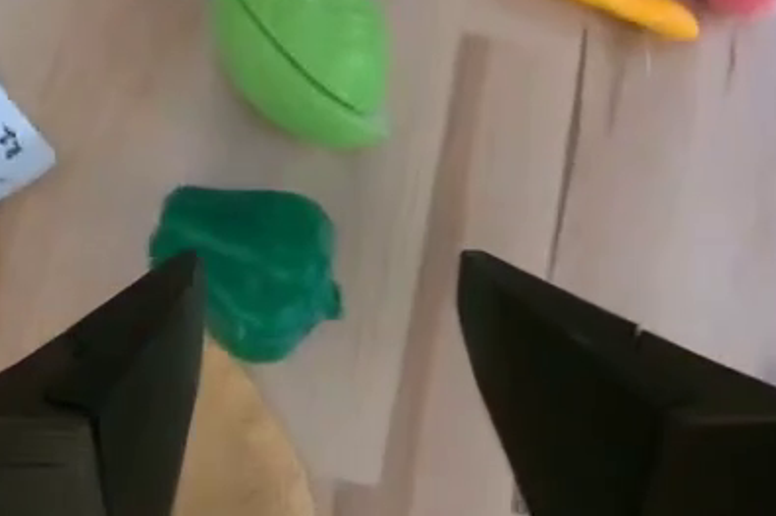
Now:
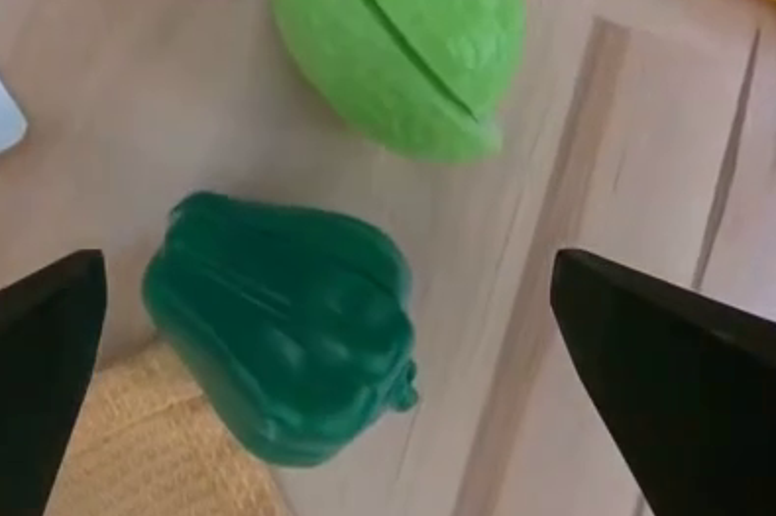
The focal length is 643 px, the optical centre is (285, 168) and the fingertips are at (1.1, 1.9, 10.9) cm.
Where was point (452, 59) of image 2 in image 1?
[339, 81]
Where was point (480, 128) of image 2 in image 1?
[369, 124]
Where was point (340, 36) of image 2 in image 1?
[264, 72]
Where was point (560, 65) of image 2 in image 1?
[439, 71]
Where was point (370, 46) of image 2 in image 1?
[283, 77]
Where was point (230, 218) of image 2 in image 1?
[204, 198]
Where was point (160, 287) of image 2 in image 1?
[160, 250]
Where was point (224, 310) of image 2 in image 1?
[206, 258]
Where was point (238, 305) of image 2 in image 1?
[215, 253]
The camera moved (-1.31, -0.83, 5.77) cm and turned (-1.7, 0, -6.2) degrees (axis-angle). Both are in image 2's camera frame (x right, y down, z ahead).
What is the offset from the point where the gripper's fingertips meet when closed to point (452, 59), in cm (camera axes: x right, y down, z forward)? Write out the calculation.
Same point in image 1: (339, 81)
Lens distortion: small
Corrected for the turn = (339, 81) rotated by (1.7, 0, 6.2) degrees = (349, 68)
Parallax in x = 349 - 452 = -103 px
Pixels from centre = 349 - 285 = 64 px
Depth = (focal length × move right - pixels from centre × move ahead) / parallax = (643 × (-1.31) - 64 × 5.77) / (-103) = (-842.33 - 369.28) / (-103) = -1211.61 / (-103) = 11.8 cm
Right of the camera = (x - centre x) × depth / focal length = (452 - 285) × 11.8 / 643 = 3.1 cm
Down from the camera = (y - centre y) × depth / focal length = (59 - 168) × 11.8 / 643 = -2.0 cm
From the fingertips = (right, down, depth) - fingertips = (3.1, -2.0, 11.8) - (1.1, 1.9, 10.9) = (2.0, -3.9, 0.9) cm
Between the fingers? no
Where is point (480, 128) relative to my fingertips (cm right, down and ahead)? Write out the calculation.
Same point in image 1: (369, 124)
Lens distortion: small
Corrected for the turn = (369, 124) rotated by (1.7, 0, 6.2) degrees = (374, 114)
Parallax in x = 374 - 480 = -106 px
Pixels from centre = 374 - 285 = 89 px
Depth = (focal length × move right - pixels from centre × move ahead) / parallax = (643 × (-1.31) - 89 × 5.77) / (-106) = (-842.33 - 513.53) / (-106) = -1355.86 / (-106) = 12.8 cm
Right of the camera = (x - centre x) × depth / focal length = (480 - 285) × 12.8 / 643 = 3.9 cm
Down from the camera = (y - centre y) × depth / focal length = (128 - 168) × 12.8 / 643 = -0.8 cm
From the fingertips = (right, down, depth) - fingertips = (3.9, -0.8, 12.8) - (1.1, 1.9, 10.9) = (2.8, -2.7, 1.9) cm
Between the fingers? no
